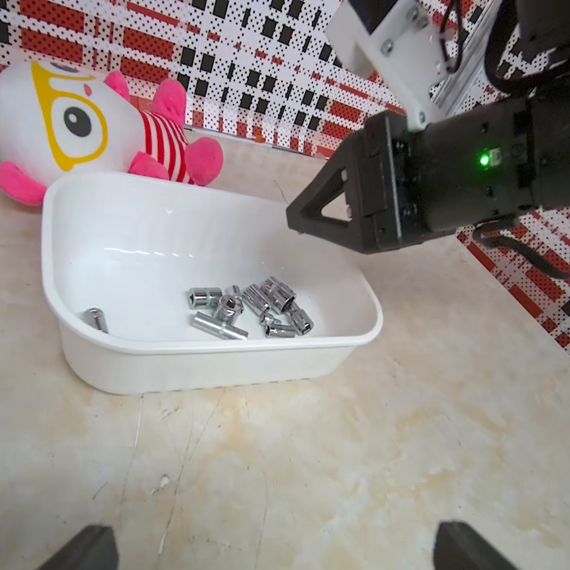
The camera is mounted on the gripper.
side shift to align with the chrome socket at (x=206, y=324) ... left: 5 cm
gripper line-up move for the white storage box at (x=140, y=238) ... left: 11 cm, then up: 1 cm
the white storage box forward distance from tips along the tool axis ... 26 cm
